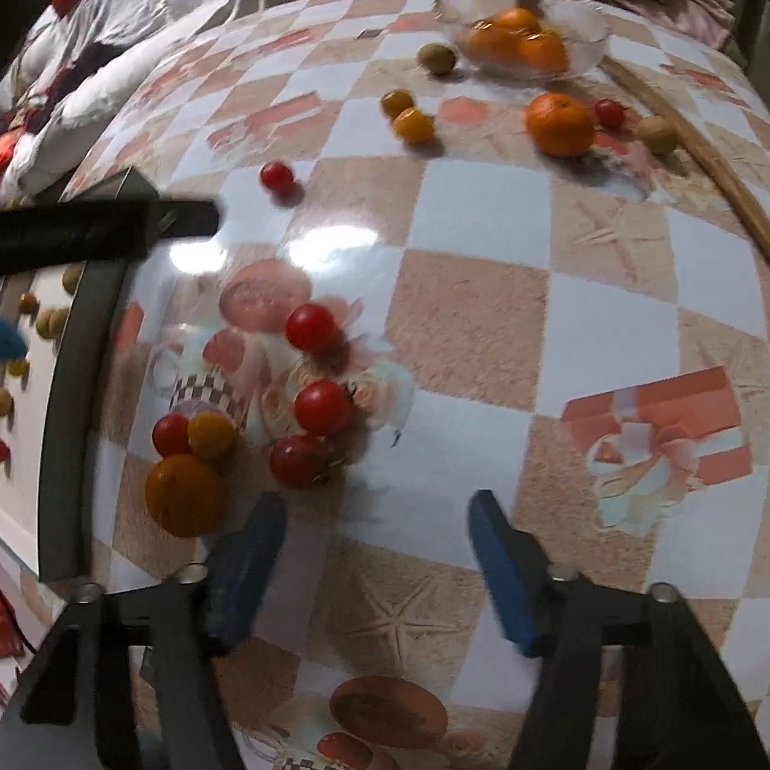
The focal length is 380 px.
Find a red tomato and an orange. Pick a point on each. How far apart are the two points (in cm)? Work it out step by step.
Red tomato: pixel (311, 327), depth ≈ 14.5 cm
Orange: pixel (556, 122), depth ≈ 12.8 cm
Gap across the image ≈ 15.4 cm
Depth gap = 14.5 − 12.8 = 1.7 cm
Straight-line distance = √(gap across the image² + depth gap²) = √(15.4² + 1.7²) = 15.5 cm
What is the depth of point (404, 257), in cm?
16.0
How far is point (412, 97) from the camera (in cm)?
16.3
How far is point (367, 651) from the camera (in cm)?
13.2
